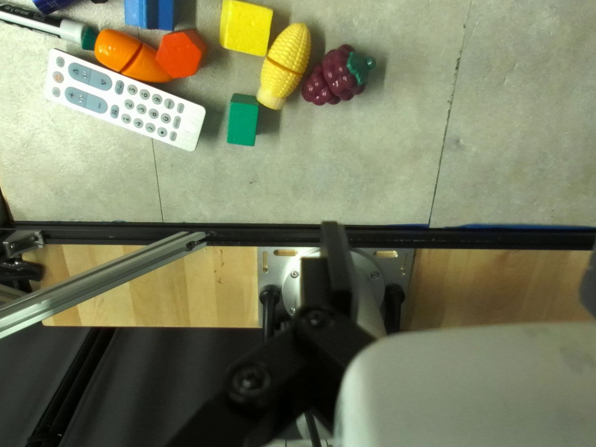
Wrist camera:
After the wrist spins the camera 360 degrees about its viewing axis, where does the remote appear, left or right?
left
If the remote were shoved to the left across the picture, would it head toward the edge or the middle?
the edge
